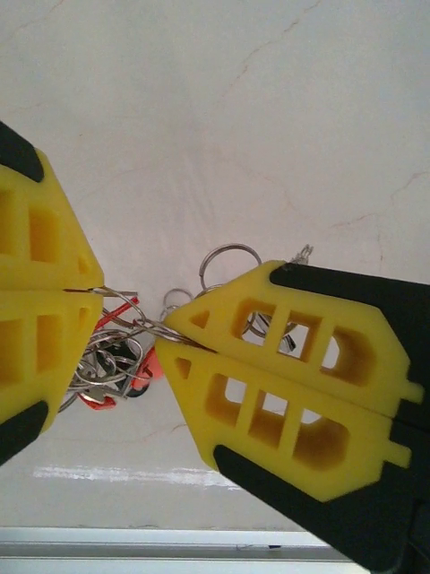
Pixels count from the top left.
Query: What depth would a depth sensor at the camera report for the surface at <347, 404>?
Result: The depth is 0.070 m.
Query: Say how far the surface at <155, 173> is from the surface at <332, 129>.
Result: My estimate is 0.147 m.
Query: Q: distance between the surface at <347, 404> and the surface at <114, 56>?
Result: Roughly 0.320 m.
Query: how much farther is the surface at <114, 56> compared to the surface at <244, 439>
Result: The gap is 0.205 m.
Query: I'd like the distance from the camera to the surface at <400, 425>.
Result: Depth: 0.064 m.
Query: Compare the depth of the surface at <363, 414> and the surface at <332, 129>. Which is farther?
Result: The surface at <332, 129> is further.
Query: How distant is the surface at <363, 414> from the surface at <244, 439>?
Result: Somewhere around 0.026 m.
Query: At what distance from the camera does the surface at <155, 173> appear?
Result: Approximately 0.270 m.
